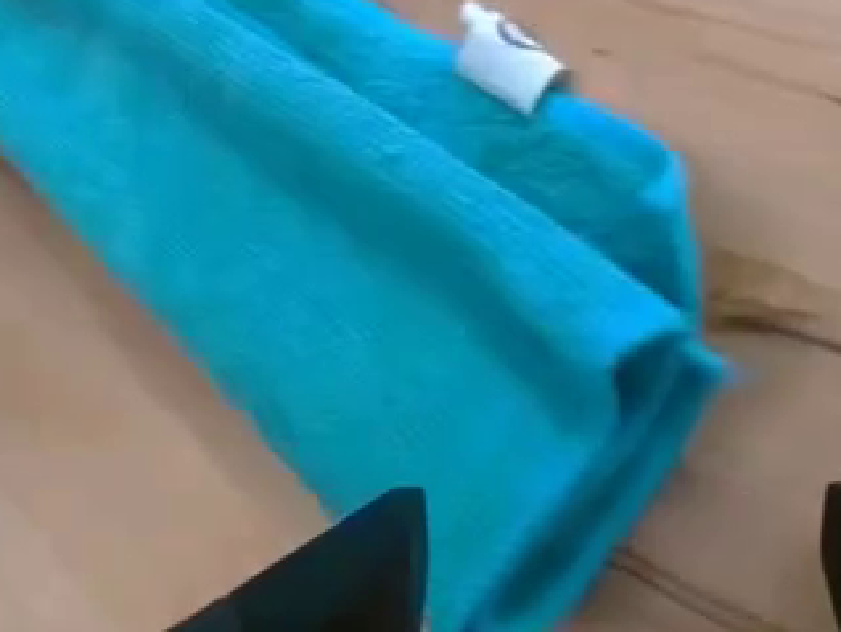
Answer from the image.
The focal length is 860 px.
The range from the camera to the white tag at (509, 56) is 6 in.
